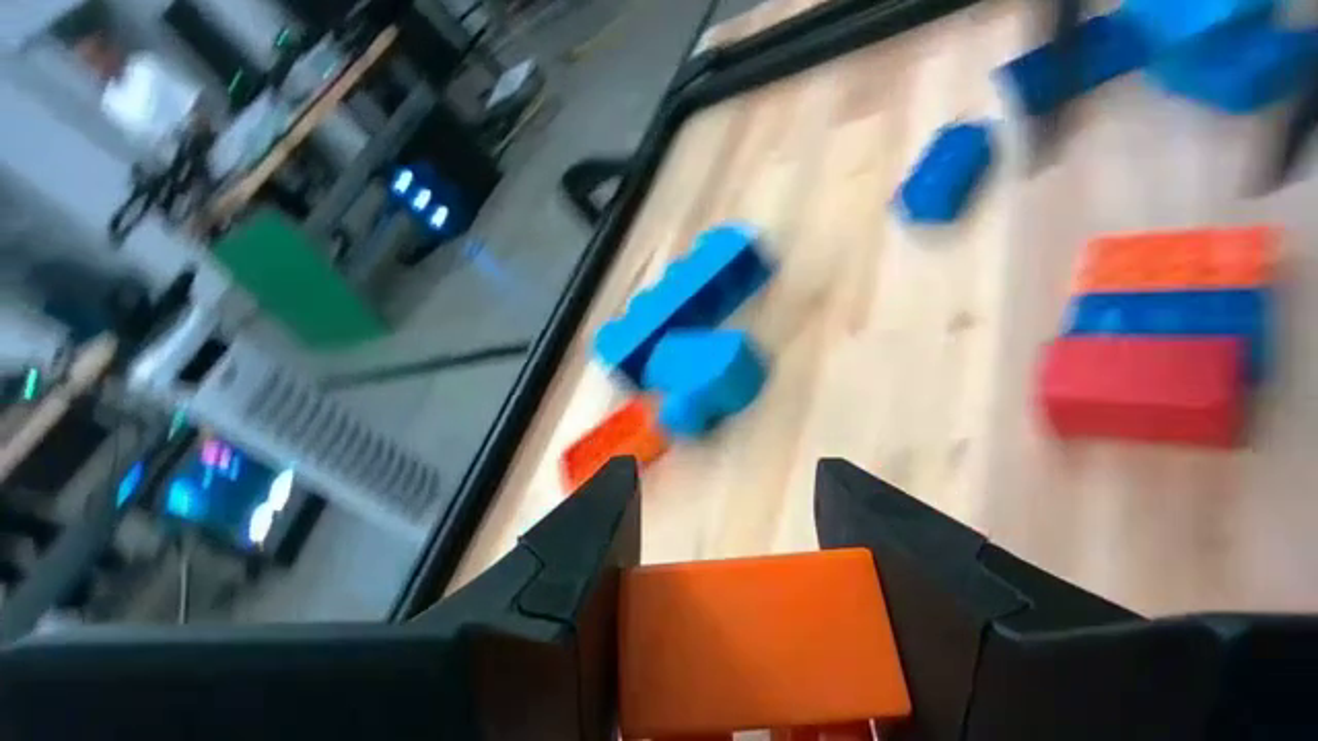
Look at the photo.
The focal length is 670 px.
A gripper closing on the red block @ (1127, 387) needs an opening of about 3.7 centimeters.
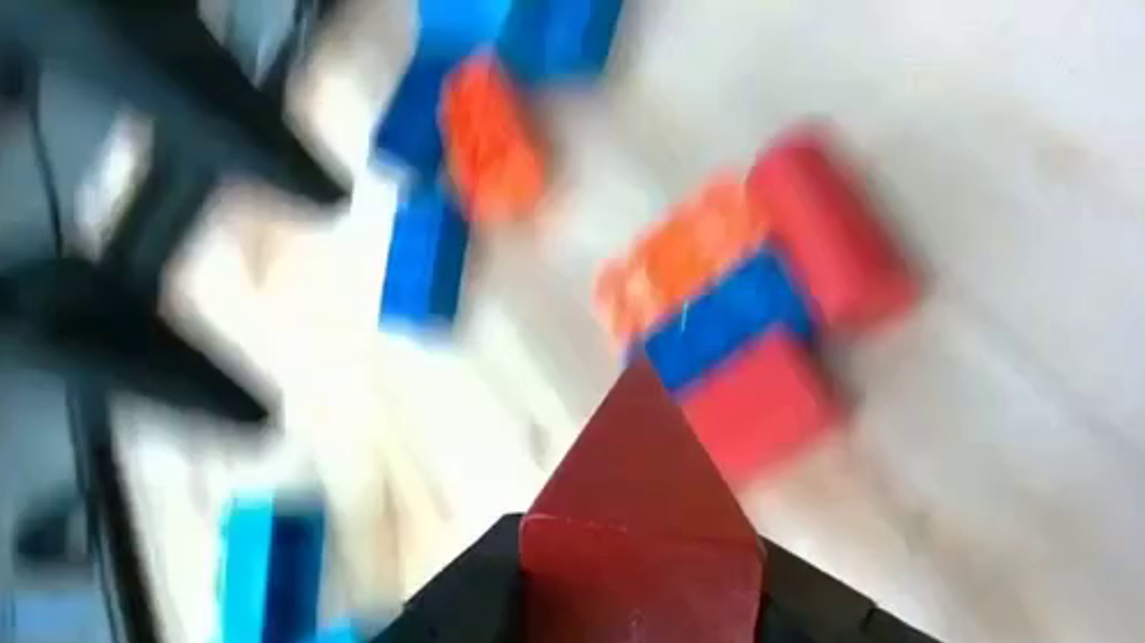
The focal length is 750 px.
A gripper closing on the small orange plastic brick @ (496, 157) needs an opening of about 4.0 centimeters.
